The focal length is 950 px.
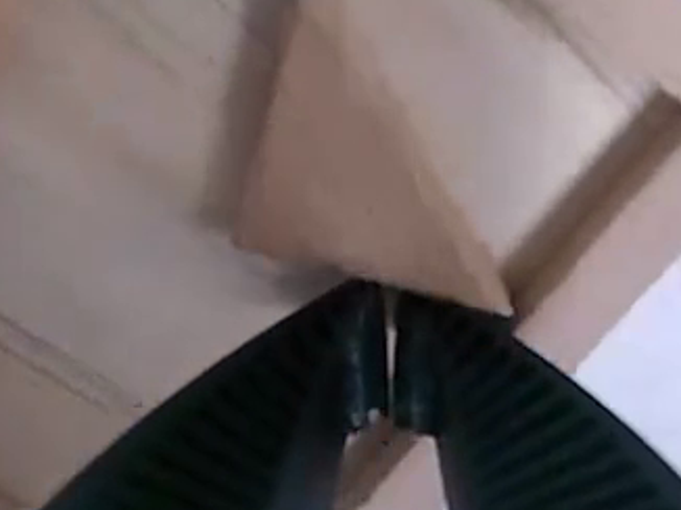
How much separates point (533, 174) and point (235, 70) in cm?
3.9

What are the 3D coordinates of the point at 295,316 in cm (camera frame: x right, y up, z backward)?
(-0.5, -0.7, -11.7)

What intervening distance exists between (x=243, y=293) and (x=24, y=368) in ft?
0.109

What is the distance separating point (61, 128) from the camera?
0.404 feet

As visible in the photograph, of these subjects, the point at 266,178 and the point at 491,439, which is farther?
the point at 266,178

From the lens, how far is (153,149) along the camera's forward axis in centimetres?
12.4

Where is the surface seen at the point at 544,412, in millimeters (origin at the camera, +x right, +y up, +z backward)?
(21, -17, -101)

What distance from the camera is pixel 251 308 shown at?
0.132 metres

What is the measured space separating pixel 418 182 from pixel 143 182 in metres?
0.037

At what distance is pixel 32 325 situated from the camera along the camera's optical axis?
0.446ft

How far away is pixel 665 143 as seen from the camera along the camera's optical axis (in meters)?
0.109

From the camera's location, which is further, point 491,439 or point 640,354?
point 640,354

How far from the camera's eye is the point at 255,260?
129 mm

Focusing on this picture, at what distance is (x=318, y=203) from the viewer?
0.392ft

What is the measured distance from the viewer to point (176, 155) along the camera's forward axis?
0.406 ft

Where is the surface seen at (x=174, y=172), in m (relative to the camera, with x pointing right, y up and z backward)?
(-0.022, 0.011, -0.125)

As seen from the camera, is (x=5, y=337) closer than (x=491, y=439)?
No

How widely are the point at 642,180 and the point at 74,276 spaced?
76 mm

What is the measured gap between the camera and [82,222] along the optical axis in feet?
0.424

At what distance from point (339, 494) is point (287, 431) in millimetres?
41
